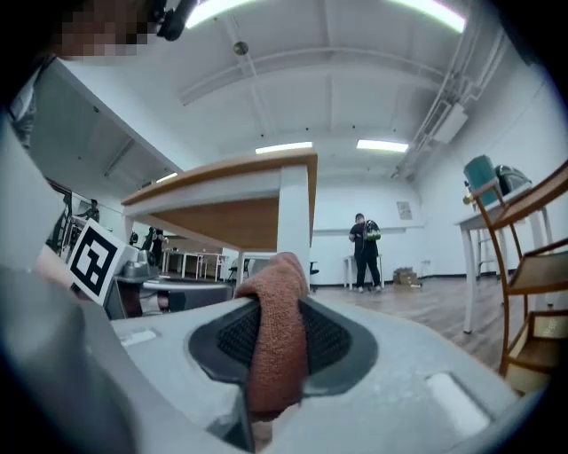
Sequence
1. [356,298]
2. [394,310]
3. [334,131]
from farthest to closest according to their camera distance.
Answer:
1. [334,131]
2. [356,298]
3. [394,310]

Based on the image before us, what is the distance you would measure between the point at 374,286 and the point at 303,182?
2.924 m

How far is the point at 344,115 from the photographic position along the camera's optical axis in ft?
7.198

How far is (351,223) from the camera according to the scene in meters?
3.291

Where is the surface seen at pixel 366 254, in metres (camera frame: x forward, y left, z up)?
(2.344, -1.574, -0.496)

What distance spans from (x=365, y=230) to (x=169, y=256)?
253.93 inches

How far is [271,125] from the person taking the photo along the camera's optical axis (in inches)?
99.97

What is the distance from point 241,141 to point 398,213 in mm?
4612

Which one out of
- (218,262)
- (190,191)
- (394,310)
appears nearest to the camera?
(190,191)

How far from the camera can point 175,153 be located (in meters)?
1.868

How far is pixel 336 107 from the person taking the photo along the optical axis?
6.734ft

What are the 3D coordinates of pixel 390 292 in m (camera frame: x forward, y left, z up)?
(1.956, -1.914, -1.170)

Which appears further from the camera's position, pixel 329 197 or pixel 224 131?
pixel 329 197

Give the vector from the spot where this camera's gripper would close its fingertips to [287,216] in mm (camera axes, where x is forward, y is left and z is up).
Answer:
(104, -9, 72)

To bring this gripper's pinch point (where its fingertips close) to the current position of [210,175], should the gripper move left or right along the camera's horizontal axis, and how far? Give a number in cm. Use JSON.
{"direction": "left", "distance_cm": 15.5}

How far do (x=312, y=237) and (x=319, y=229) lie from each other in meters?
0.265

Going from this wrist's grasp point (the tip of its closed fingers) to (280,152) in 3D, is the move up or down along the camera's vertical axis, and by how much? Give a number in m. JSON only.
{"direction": "up", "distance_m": 0.192}

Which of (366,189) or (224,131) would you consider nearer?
(224,131)

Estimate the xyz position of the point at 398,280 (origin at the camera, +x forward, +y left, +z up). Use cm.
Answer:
(256.8, -272.4, -126.7)

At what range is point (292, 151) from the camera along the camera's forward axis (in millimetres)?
223

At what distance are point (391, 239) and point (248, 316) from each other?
4.092 meters

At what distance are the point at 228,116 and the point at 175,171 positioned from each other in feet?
5.297

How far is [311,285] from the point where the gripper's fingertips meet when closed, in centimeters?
332.3

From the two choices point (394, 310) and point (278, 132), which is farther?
point (278, 132)

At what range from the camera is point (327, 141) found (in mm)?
2641

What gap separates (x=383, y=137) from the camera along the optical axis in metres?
2.364

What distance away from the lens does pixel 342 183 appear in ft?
11.771
